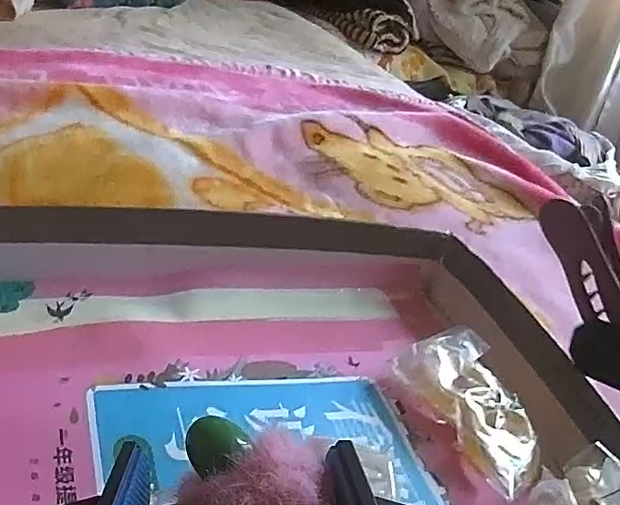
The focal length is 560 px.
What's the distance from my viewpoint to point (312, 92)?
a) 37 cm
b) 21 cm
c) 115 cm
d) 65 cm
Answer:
d)
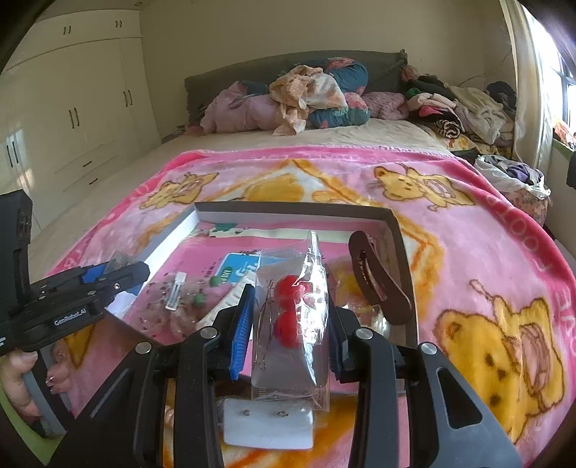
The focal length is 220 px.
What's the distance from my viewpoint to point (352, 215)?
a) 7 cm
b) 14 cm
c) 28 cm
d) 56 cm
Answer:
c)
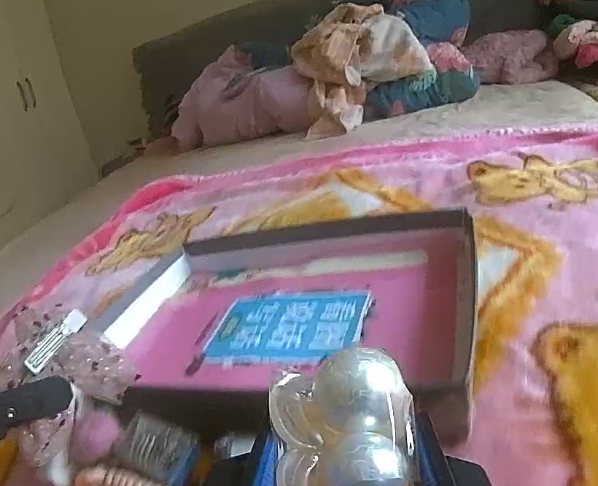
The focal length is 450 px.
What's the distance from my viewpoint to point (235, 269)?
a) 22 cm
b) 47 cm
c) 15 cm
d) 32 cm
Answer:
b)
